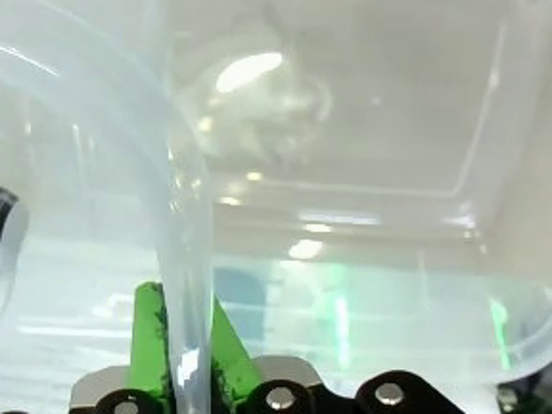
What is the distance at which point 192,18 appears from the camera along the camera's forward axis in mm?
334

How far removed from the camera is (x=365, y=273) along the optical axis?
0.411 meters

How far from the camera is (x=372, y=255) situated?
42.0cm

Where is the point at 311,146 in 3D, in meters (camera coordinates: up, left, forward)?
(0.032, -0.020, 0.377)

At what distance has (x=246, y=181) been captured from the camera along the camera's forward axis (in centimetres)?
39.0

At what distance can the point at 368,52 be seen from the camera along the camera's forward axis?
347 mm

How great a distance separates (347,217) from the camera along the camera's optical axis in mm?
407

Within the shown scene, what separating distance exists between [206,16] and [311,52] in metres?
0.056

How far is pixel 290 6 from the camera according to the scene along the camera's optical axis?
0.331 metres

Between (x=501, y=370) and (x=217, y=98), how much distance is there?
0.201 meters

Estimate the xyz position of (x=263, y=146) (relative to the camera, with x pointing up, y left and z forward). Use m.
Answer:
(0.033, 0.006, 0.378)

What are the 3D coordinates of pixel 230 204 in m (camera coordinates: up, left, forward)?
(0.002, 0.026, 0.399)

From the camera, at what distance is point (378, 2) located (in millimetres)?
331

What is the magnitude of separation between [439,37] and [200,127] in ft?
0.441

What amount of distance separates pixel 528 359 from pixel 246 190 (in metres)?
0.179

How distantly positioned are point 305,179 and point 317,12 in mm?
98

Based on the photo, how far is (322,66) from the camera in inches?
13.81

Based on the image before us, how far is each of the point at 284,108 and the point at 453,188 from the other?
11.1 centimetres
